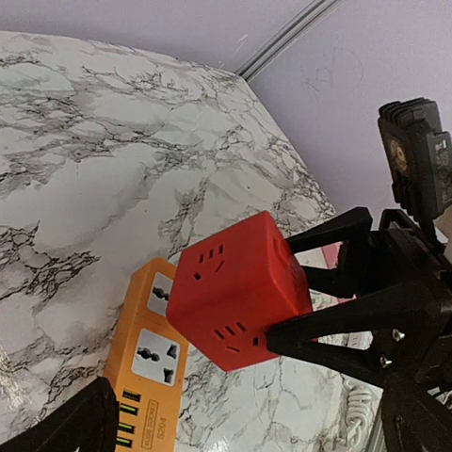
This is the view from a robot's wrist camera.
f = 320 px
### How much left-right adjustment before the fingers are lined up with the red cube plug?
Left: 3 mm

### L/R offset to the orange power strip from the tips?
Left: 68 mm

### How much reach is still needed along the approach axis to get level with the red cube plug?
Roughly 55 mm

